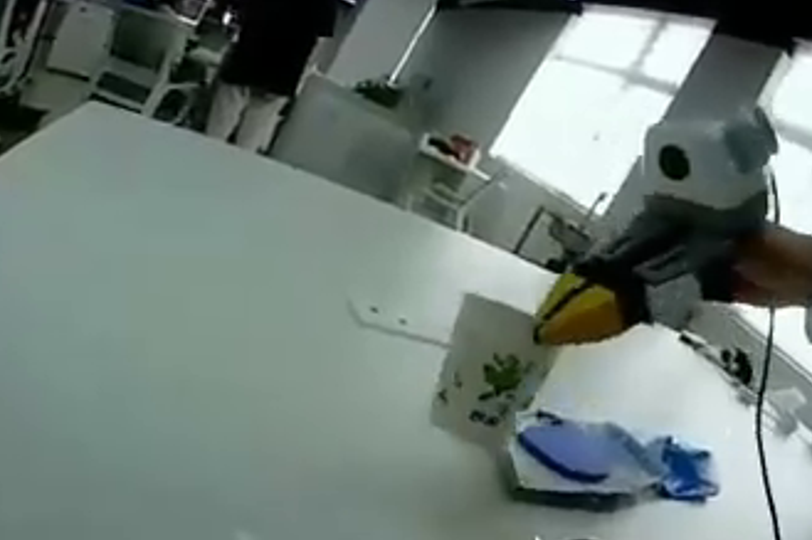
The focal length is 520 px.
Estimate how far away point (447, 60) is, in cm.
575.0
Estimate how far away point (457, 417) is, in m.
0.308
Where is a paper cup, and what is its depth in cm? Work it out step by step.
Pixel: (492, 376)
Edge pixels: (471, 439), (515, 308)
Span in the image = √((515 - 471)² + (439 - 308)²) = 138 px
Physical span ≈ 8.3 cm
Distance from the camera = focal length × physical span / span in the image = 520 × 8.3 / 138 = 31.3 cm
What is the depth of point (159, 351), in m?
0.309
